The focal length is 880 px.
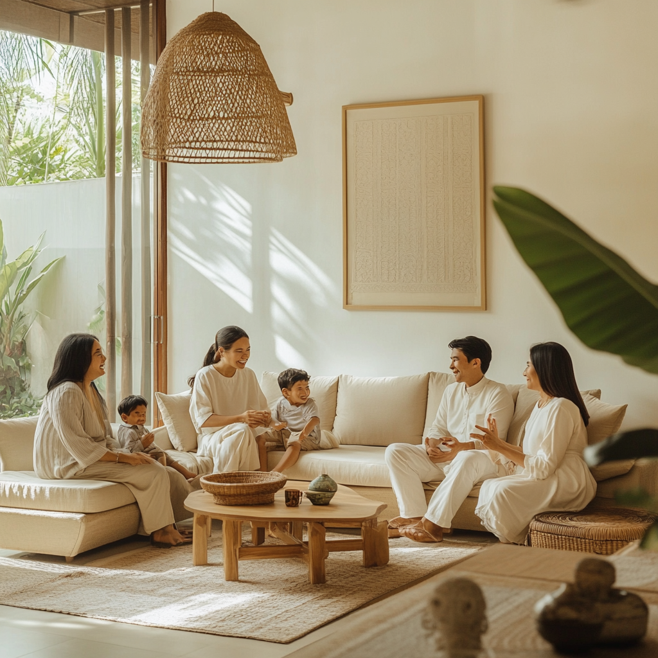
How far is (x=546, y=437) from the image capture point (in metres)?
4.30

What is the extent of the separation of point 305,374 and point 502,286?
4.39ft

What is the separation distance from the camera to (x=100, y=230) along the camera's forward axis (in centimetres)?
613

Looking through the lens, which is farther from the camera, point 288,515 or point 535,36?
point 535,36

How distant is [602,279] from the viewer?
116 cm

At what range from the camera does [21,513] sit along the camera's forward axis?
4473mm

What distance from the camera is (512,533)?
435 cm

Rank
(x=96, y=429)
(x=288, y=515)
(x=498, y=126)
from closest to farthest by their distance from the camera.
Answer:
(x=288, y=515) < (x=96, y=429) < (x=498, y=126)

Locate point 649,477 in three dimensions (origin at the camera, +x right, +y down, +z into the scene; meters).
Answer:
(1.60, 0.74, 4.38)

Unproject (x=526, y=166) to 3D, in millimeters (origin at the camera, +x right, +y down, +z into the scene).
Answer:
(1208, -992, 5375)

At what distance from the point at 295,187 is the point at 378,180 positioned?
2.04 feet

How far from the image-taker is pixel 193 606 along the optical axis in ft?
11.9

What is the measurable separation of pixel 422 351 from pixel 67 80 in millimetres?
2965

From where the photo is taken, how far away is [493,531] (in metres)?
4.40

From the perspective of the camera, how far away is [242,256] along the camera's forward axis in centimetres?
623

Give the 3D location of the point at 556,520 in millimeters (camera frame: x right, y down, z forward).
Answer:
(1070, 901, 4129)

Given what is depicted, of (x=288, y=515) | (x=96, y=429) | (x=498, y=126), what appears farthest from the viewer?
(x=498, y=126)

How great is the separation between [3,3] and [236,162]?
2.39 meters

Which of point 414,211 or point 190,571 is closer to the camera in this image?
point 190,571

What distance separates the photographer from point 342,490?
444cm

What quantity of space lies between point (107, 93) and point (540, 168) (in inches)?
117

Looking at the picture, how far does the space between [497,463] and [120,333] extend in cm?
291

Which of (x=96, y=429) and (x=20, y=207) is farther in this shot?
(x=20, y=207)
